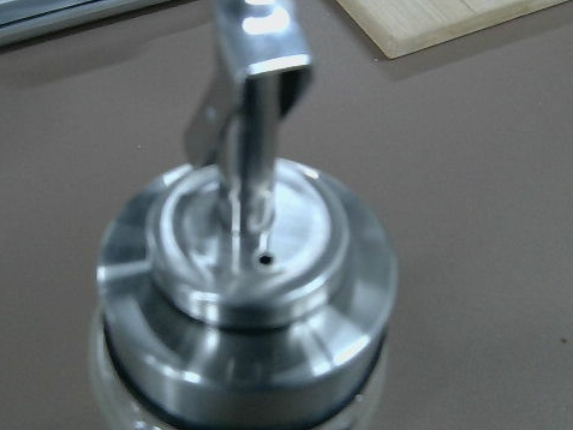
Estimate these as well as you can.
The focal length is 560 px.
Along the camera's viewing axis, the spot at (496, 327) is 264mm out.
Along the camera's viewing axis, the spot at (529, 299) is 272mm out.
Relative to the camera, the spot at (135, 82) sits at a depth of 365mm.
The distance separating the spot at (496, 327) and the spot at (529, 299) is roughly 23mm.
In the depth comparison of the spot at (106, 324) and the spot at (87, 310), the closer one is the spot at (106, 324).
